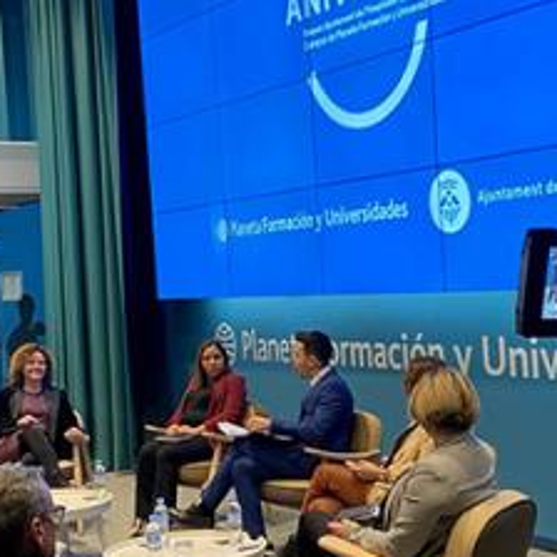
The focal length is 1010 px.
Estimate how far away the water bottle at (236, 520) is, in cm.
483.4
